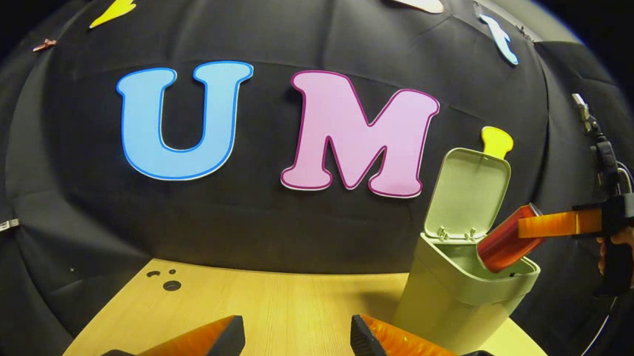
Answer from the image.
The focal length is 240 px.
[request] Say the depth of pixel (197, 112). Give it in millimetres.
[reply] Pixel (197, 112) has a depth from the camera of 451 millimeters.
[request] I want the one farther from the camera, pixel (170, 178) or pixel (174, 330).
[reply] Ranking pixel (170, 178) and pixel (174, 330) by depth, the farther comes out as pixel (170, 178).
[request] Is pixel (276, 249) less than 760 millimeters from the camera?
[reply] yes
